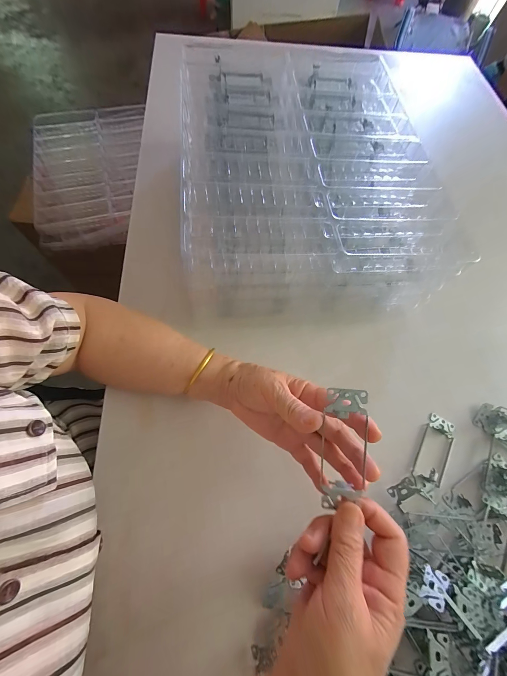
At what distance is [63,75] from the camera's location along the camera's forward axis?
1.902 m

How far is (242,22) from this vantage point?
137.5 cm

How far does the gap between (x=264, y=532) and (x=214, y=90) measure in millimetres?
628

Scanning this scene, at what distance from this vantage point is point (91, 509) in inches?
9.25

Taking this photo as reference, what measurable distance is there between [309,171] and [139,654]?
1.838 feet

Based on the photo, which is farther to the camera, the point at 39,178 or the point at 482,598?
the point at 39,178

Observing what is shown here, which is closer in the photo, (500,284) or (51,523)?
(51,523)

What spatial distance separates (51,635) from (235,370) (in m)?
0.241

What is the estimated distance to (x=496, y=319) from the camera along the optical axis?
0.426 meters

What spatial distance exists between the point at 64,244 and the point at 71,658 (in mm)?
791

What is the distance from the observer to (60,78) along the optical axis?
1890mm

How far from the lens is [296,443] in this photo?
0.298 m

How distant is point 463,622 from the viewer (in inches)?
10.15

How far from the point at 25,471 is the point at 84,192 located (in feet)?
2.385

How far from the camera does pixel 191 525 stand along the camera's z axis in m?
0.316

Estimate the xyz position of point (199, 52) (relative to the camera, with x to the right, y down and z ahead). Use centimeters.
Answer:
(-9.2, -48.1, 45.1)

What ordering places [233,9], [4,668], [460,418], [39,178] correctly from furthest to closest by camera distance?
[233,9] → [39,178] → [460,418] → [4,668]

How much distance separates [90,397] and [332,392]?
376 millimetres

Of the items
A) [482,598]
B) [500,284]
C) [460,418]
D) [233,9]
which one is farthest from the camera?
[233,9]

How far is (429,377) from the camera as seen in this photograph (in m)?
0.386

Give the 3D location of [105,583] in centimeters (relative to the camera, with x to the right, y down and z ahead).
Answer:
(-15.4, 25.6, 27.8)

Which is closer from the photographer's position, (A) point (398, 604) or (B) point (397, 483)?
(A) point (398, 604)

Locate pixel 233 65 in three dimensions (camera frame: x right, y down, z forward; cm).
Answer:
(-3.3, -44.2, 43.4)
